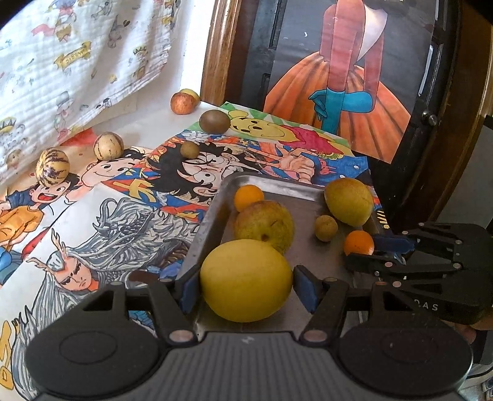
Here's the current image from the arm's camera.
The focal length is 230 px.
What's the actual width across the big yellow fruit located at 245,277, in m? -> 0.051 metres.
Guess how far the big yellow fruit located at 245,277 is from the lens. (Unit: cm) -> 11.4 centimetres.
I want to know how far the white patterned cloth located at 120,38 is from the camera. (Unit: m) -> 0.272 metres.
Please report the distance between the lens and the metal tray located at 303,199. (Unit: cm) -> 29.2 centimetres.
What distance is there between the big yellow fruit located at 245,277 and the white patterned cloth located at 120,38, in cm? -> 44.6 centimetres.
